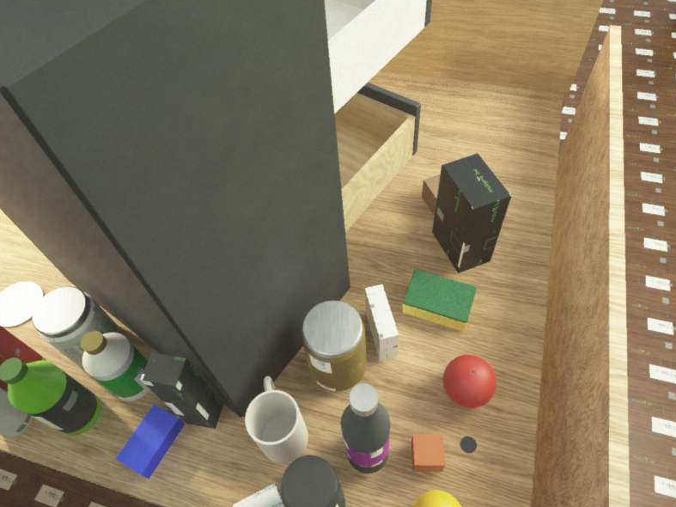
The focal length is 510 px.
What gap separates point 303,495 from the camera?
565mm

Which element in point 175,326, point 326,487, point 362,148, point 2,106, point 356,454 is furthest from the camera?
point 362,148

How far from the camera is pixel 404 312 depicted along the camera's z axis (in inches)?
33.21

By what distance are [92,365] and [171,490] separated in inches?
8.15

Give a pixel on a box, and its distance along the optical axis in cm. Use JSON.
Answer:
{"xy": [182, 389], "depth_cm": 62.9}

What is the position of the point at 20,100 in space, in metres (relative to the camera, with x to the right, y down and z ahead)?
(-0.178, -0.086, 0.285)

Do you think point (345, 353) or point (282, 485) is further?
point (345, 353)

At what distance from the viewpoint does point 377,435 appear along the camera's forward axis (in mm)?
588

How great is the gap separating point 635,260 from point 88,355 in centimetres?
190.4

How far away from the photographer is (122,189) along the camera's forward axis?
0.373 m

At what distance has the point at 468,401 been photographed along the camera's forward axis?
27.96 inches

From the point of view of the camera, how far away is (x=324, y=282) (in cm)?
77.4

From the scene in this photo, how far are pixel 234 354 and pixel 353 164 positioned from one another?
39.4 centimetres

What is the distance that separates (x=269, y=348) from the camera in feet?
2.368

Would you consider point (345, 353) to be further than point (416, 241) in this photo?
No

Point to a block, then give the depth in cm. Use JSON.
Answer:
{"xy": [428, 453], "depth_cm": 68.3}

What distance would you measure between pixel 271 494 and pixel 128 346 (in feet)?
0.944

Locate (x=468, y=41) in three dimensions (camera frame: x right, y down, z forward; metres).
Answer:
(0.282, -0.457, 1.096)

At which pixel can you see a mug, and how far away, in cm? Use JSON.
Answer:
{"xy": [277, 424], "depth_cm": 75.4}

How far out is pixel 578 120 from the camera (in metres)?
1.124
